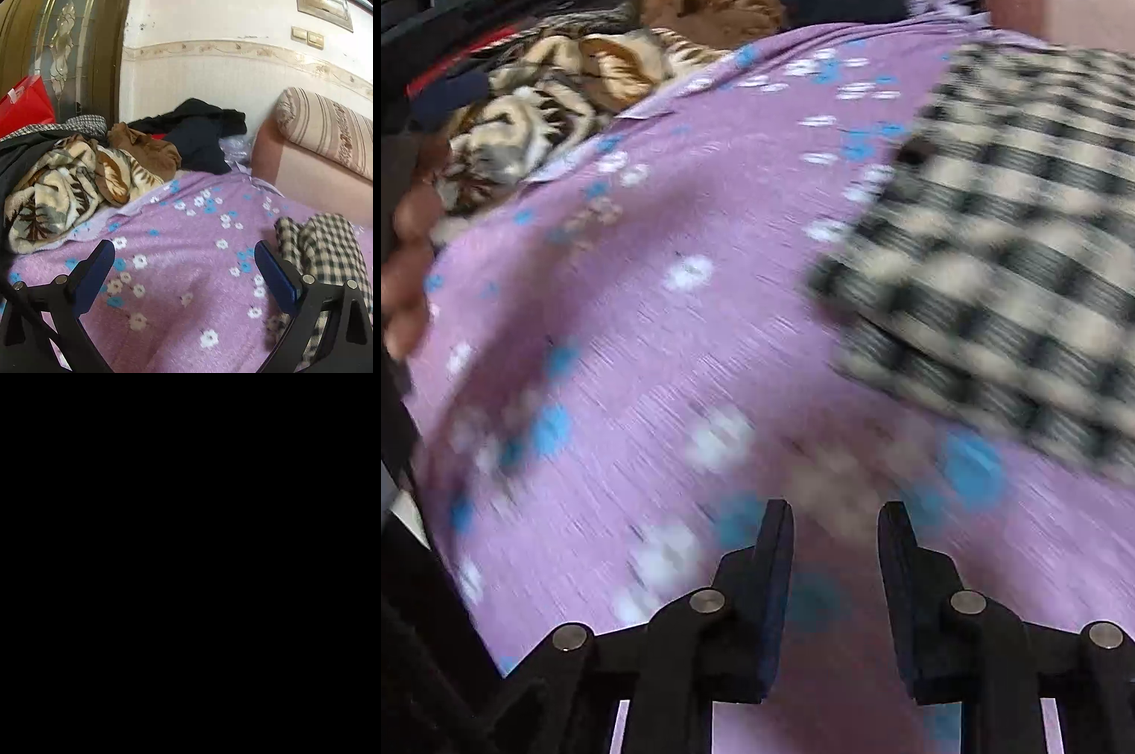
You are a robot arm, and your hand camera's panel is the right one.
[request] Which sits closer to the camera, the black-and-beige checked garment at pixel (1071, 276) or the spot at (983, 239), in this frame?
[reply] the black-and-beige checked garment at pixel (1071, 276)
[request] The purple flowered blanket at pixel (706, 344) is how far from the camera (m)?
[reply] about 0.211 m
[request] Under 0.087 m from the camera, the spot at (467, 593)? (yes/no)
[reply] no
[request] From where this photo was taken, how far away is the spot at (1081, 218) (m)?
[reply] about 0.120 m
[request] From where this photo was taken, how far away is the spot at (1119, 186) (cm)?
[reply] about 11.8 cm
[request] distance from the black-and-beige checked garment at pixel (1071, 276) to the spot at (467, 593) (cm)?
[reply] about 28.1 cm
